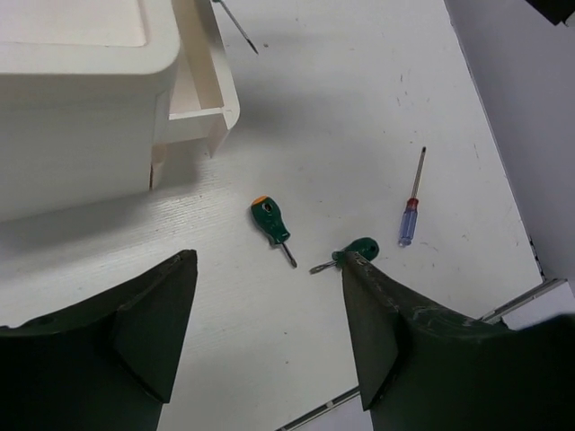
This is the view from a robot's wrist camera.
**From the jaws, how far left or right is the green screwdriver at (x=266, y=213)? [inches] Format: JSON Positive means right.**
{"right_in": -0.5}

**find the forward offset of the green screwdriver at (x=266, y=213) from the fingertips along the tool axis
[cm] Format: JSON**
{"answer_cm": 19.0}

